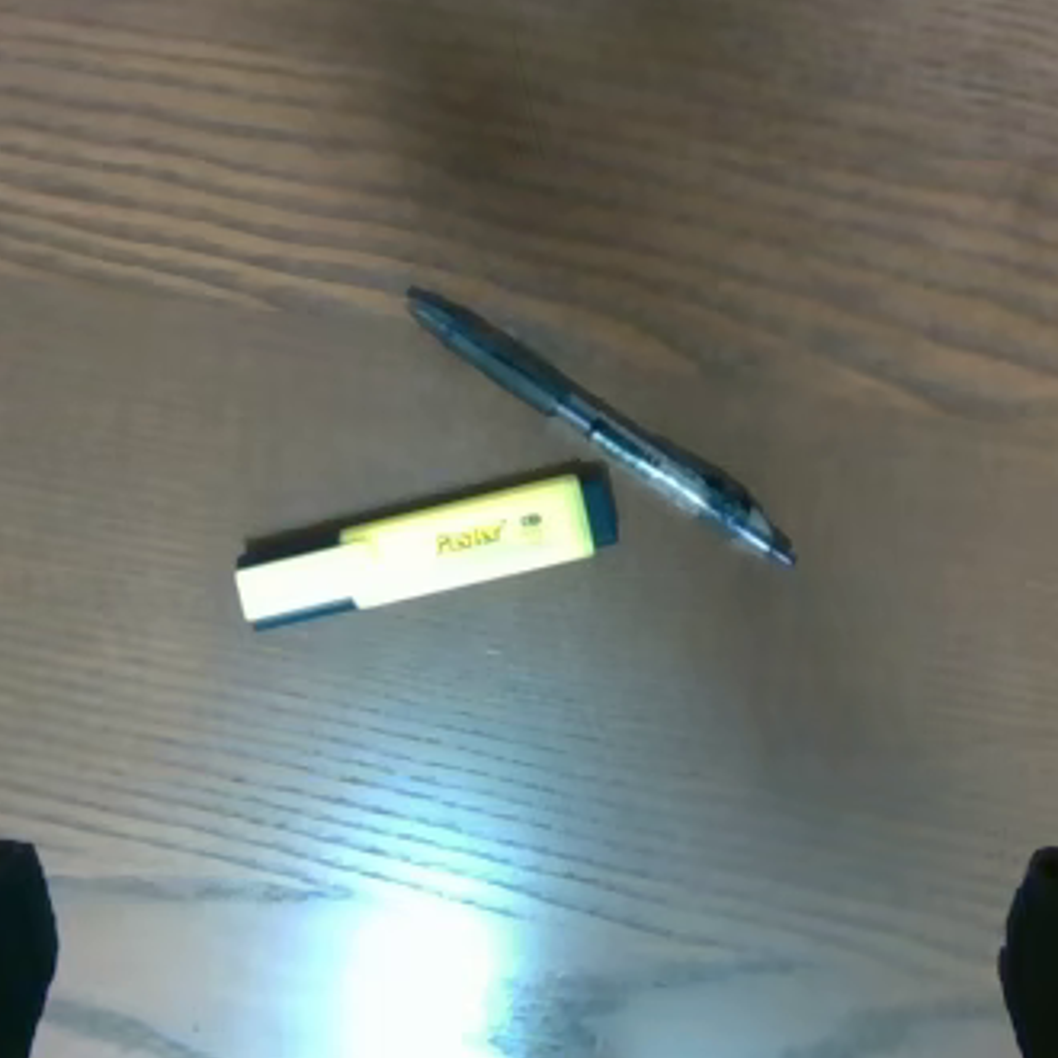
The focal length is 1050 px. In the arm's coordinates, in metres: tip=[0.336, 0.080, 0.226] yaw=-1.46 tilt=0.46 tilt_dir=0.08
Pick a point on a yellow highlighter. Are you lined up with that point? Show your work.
Yellow highlighter: pixel (530, 527)
Spot straight below the gripper: (505, 643)
Gap right in the image ≈ 0.007 m
Gap up in the image ≈ 0.036 m
Image right, in the arm's axes = (cos(yaw), sin(yaw)) = (cos(-1.46), sin(-1.46)) = (0.111, -0.994)
Image up, in the arm's axes = (-sin(yaw), cos(yaw)) = (0.994, 0.111)
Move = gap right * image right + gap up * image up = 0.007 * (0.111, -0.994) + 0.036 * (0.994, 0.111) = (0.037, -0.003) m
New position = tip + move = (0.336, 0.080) + (0.037, -0.003) = (0.373, 0.077) m
Length of the move = sqrt(0.037^2 + (-0.003)^2) = 0.037 m
Lined up (within 0.02 m)? 0.037 >= 0.02, so no
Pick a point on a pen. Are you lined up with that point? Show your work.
Pen: pixel (700, 488)
Spot straight below the gripper: (505, 643)
Gap right in the image ≈ 0.060 m
Gap up in the image ≈ 0.050 m
Image right, in the arm's axes = (cos(yaw), sin(yaw)) = (cos(-1.46), sin(-1.46)) = (0.111, -0.994)
Image up, in the arm's axes = (-sin(yaw), cos(yaw)) = (0.994, 0.111)
Move = gap right * image right + gap up * image up = 0.060 * (0.111, -0.994) + 0.050 * (0.994, 0.111) = (0.056, -0.054) m
New position = tip + move = (0.336, 0.080) + (0.056, -0.054) = (0.392, 0.026) m
Length of the move = sqrt(0.056^2 + (-0.054)^2) = 0.078 m
Lined up (within 0.02 m)? 0.078 >= 0.02, so no
